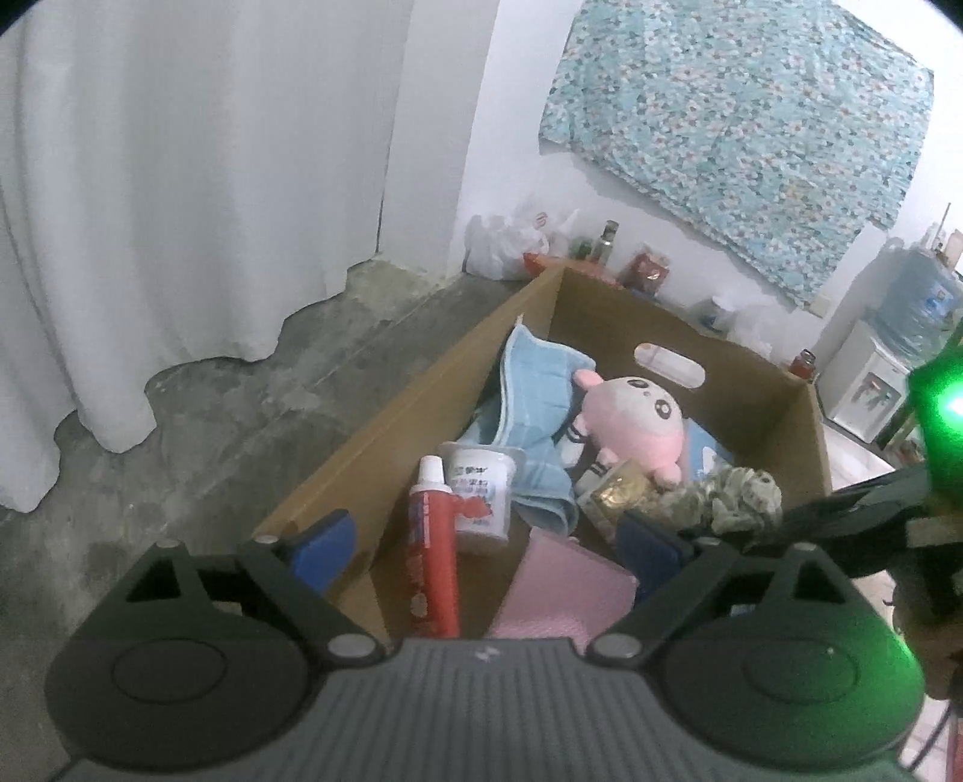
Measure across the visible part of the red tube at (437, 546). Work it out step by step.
Actual size ≈ 2.8 cm
Edge pixels: (408, 548), (455, 546)
Size in the image = √((455 − 408)² + (548 − 546)²) = 47 px
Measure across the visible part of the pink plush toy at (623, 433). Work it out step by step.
Actual size ≈ 9.8 cm
Edge pixels: (566, 430), (684, 438)
Size in the image = √((684 − 566)² + (438 − 430)²) = 118 px
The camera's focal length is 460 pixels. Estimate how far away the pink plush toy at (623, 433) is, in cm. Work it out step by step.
Distance = focal length × actual size / size in the image = 460 × 9.8 / 118 = 38.2 cm
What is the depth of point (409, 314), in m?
1.242
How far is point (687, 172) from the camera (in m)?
1.338
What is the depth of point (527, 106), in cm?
126.3
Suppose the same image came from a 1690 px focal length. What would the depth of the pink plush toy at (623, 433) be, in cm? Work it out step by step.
Distance = focal length × actual size / size in the image = 1690 × 9.8 / 118 = 140.4 cm
